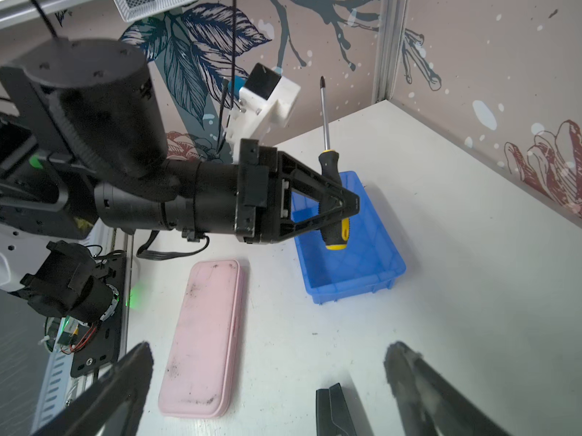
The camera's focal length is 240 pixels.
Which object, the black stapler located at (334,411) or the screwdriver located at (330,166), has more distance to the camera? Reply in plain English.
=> Of the black stapler located at (334,411) and the screwdriver located at (330,166), the one farther from the camera is the black stapler.
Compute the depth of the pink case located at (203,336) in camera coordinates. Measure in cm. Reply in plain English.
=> In camera coordinates, the pink case located at (203,336) has a depth of 33.9 cm.
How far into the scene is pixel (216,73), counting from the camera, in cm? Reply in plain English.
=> The camera is separated from pixel (216,73) by 53.8 cm.
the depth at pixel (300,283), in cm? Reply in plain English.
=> Measured from the camera, pixel (300,283) is 40.1 cm away.
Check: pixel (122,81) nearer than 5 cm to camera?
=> No.
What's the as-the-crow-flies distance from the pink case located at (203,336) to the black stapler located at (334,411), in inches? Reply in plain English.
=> A string stretched from the pink case located at (203,336) to the black stapler located at (334,411) would measure 7.4 in.
